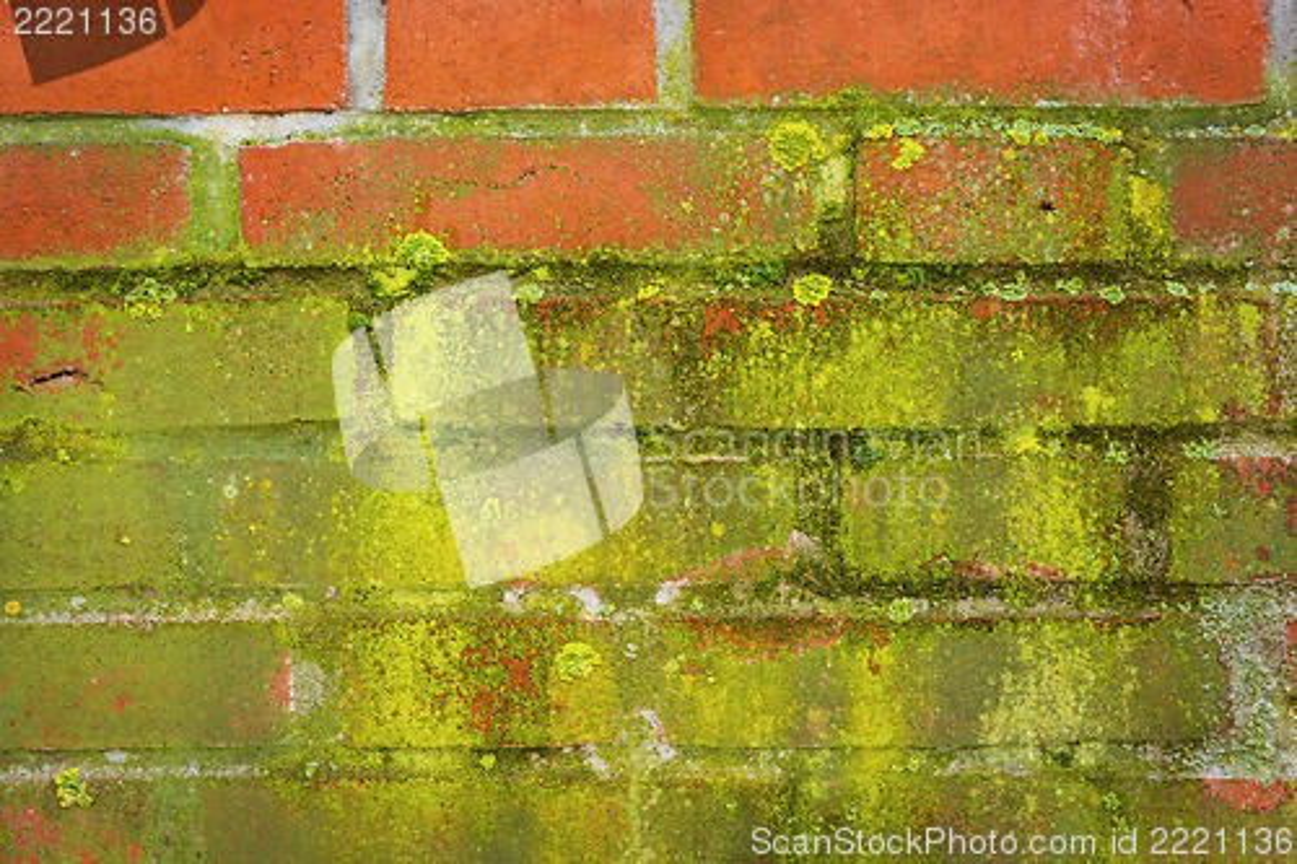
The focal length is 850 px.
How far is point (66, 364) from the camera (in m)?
0.337
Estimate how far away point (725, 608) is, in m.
0.345
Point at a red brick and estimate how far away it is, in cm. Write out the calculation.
Position in the image: (522, 195)
Opposite edges: (242, 190), (808, 195)
Apparent size = √((808 - 242)² + (195 - 190)²) = 566 px
Real size ≈ 22.1 cm
Depth = focal length · real size / apparent size = 850 · 22.1 / 566 = 33.2 cm
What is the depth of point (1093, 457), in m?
0.339
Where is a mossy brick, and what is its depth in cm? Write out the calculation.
Position in the image: (424, 548)
Opposite edges: (180, 528), (792, 528)
Apparent size = 792 - 180 = 612 px
Real size ≈ 24.7 cm
Depth = focal length · real size / apparent size = 850 · 24.7 / 612 = 34.3 cm
